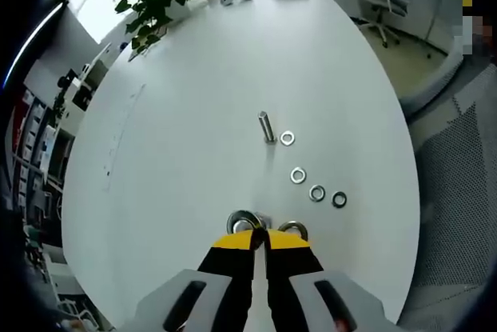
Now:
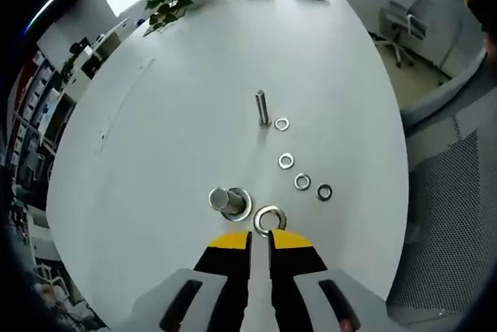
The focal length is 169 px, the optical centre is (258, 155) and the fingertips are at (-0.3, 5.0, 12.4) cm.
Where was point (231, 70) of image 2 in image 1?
[224, 87]
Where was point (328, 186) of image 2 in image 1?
[342, 193]
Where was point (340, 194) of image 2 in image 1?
[354, 199]
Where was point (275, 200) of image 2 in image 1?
[293, 215]
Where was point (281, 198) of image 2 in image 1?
[299, 212]
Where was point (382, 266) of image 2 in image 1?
[399, 265]
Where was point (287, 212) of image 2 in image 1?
[307, 225]
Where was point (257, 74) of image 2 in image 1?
[251, 88]
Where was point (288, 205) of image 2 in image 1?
[306, 217]
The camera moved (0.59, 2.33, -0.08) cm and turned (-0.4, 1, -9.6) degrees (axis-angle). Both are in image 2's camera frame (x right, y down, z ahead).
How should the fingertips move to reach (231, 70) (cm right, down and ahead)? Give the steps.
Same point in image 1: (224, 87)
Lens distortion: too large to triangulate
Depth ~ 27.3 cm
Right of the camera ~ -4.8 cm
Down from the camera ~ -15.2 cm
From the fingertips = (right, down, depth) - fingertips = (-4.8, -15.2, 27.3) - (-0.3, 5.0, 12.4) = (-4.5, -20.2, 14.9) cm
Between the fingers? no
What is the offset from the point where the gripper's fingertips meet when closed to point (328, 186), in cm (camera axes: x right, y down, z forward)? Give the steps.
Same point in image 1: (342, 193)
Lens distortion: too large to triangulate
Depth ~ 18.2 cm
Right of the camera ~ 8.1 cm
Down from the camera ~ 3.5 cm
From the fingertips = (right, down, depth) - fingertips = (8.1, 3.5, 18.2) - (-0.3, 5.0, 12.4) = (8.4, -1.5, 5.8) cm
Between the fingers? no
